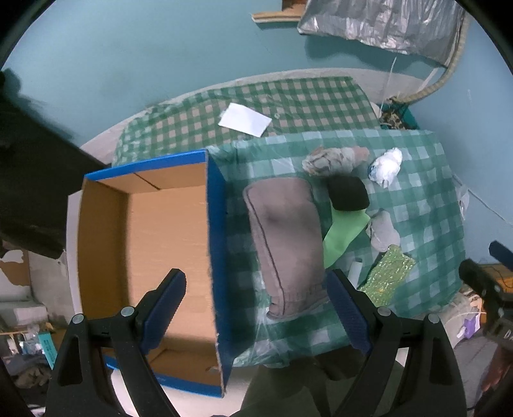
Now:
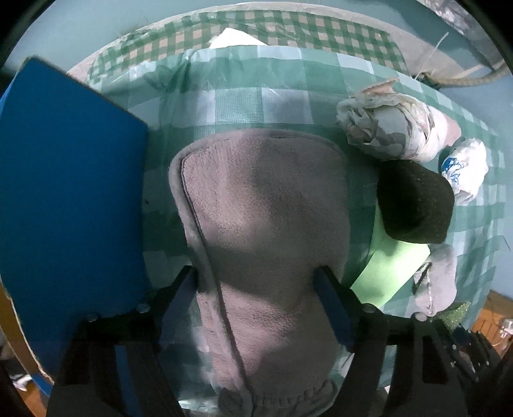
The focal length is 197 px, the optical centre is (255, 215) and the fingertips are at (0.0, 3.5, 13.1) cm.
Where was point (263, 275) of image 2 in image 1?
[284, 232]
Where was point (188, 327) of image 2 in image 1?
[251, 273]
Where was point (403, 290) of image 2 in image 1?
[362, 242]
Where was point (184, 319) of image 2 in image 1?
[249, 267]
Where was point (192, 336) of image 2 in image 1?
[252, 280]
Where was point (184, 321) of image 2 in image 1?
[249, 269]
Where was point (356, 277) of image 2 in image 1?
[328, 235]
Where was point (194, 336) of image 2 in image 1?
[253, 280]
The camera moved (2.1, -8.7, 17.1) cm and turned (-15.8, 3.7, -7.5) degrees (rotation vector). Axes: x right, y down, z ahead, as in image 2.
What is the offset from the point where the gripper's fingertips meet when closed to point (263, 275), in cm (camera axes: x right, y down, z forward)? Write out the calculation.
Match in image 1: (284, 232)
Lens distortion: small
With the camera's turn undone = (284, 232) rotated by (15.8, -3.7, 7.5) degrees = (272, 180)
Parallax in y = 180 - 275 = -95 px
Pixels from centre = 180 - 215 = -35 px
Depth = (focal length * move down - pixels from centre * move ahead) / parallax = (197 * (-8.7) - (-35) * 17.1) / (-95) = (-1713.9 - (-598.5)) / (-95) = -1115.4 / (-95) = 11.7 cm
Right of the camera = (x - centre x) * depth / focal length = (263 - 255) * 11.7 / 197 = 0.5 cm
Down from the camera = (y - centre y) * depth / focal length = (275 - 215) * 11.7 / 197 = 3.6 cm
Offset = (right, down, depth) - fingertips = (0.5, 3.6, 11.7) - (0.0, 3.5, 13.1) = (0.5, 0.1, -1.4) cm
Would closing now pinch that exact spot? yes
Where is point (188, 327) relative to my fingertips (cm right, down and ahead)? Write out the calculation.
Match in image 1: (251, 273)
Lens distortion: too large to triangulate
Depth by eye ~ 13.7 cm
Right of the camera ~ -5.6 cm
Down from the camera ~ 9.2 cm
Offset = (right, down, depth) - fingertips = (-5.6, 9.2, 13.7) - (0.0, 3.5, 13.1) = (-5.6, 5.7, 0.6) cm
Would closing now pinch that exact spot? no
